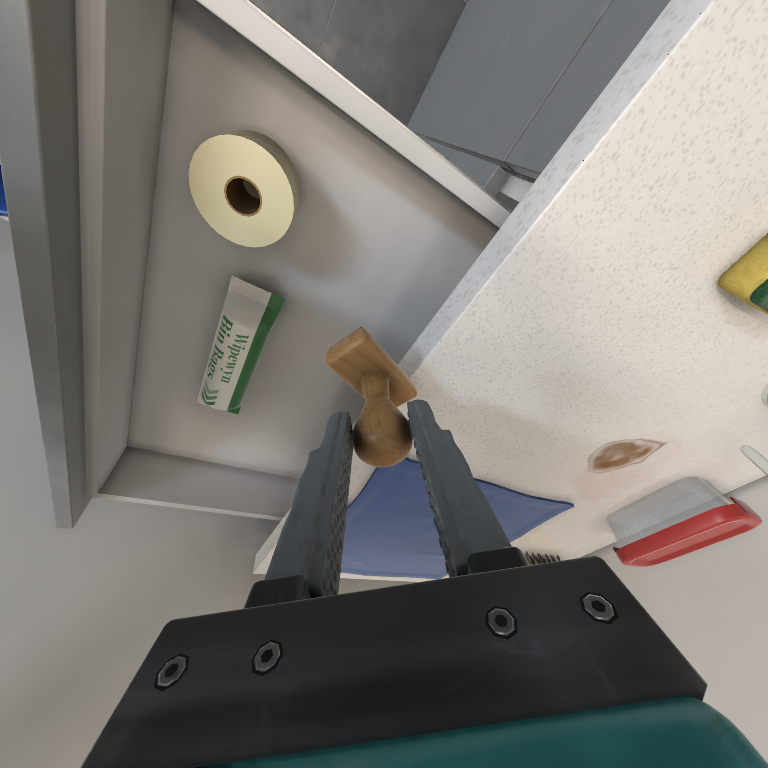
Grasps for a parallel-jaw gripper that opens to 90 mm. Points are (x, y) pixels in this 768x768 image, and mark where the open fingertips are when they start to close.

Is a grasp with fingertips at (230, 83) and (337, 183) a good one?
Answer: No

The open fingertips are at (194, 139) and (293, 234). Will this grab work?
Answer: Yes

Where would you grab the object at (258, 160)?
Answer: [[200, 129], [292, 236]]

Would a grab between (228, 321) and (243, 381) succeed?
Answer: No

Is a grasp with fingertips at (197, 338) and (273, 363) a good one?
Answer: Yes

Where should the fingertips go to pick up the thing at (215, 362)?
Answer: [[206, 334], [270, 356]]

